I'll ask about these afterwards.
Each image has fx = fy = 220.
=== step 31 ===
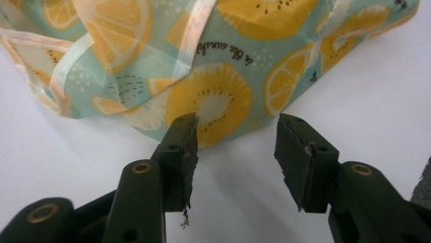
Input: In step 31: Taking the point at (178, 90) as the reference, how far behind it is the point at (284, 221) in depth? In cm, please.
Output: 2.2 cm
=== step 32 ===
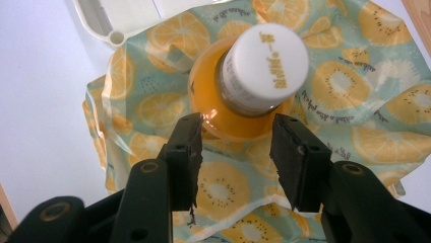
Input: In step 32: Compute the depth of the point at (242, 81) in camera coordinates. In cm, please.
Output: 7.0 cm
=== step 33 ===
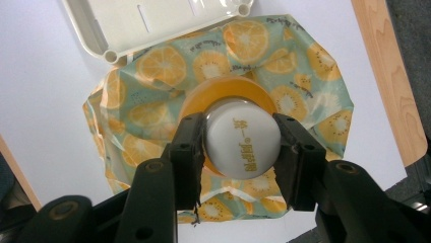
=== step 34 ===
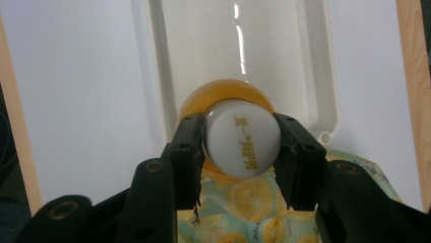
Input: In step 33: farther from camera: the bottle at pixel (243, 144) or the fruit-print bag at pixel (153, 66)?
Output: the fruit-print bag
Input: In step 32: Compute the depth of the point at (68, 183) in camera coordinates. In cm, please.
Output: 22.2 cm
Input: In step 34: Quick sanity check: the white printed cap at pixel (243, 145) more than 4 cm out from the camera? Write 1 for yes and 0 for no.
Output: 1
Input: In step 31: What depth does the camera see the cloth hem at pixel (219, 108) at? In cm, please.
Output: 11.7 cm
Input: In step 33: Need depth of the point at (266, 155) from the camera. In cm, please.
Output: 8.9 cm
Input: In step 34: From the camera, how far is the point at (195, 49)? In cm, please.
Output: 26.5 cm
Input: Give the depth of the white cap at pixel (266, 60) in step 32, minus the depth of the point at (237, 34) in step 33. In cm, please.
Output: -16.2 cm
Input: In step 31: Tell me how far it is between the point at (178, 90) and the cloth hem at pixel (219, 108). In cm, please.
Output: 2.3 cm
